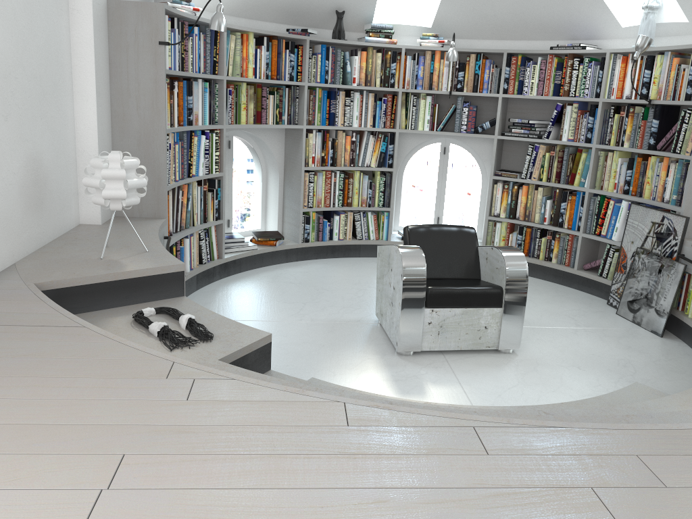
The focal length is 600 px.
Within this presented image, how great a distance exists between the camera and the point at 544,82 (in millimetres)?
5360

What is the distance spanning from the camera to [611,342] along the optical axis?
4151 millimetres

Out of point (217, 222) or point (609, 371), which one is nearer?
point (609, 371)

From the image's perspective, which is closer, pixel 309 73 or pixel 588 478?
pixel 588 478

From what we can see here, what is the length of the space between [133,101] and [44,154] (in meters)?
0.83

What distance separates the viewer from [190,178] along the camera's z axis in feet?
14.5

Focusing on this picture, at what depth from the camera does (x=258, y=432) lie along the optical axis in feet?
5.08

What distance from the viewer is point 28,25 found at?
9.57ft

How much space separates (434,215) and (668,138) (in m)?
2.43

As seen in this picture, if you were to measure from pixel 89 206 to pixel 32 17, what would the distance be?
3.81 feet

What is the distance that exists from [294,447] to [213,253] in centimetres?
363

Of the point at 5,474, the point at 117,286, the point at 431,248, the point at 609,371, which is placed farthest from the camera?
the point at 431,248

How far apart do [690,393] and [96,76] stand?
355cm

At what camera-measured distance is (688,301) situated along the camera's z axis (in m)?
4.27

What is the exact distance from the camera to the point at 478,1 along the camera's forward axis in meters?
5.34

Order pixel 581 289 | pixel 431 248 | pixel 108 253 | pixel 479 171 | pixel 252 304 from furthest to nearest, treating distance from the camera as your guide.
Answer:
pixel 479 171, pixel 581 289, pixel 252 304, pixel 431 248, pixel 108 253

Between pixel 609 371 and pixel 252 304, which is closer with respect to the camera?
pixel 609 371

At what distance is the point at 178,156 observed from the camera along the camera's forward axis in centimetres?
424

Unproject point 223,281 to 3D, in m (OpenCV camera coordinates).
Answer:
(-1.03, 0.33, 5.01)

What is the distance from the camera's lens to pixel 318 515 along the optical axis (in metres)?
1.25

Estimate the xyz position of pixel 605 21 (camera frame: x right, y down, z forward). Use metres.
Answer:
(2.18, -1.85, 5.05)

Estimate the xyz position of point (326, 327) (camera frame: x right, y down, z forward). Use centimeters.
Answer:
(-14, 59, 414)

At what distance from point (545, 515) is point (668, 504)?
12.0 inches
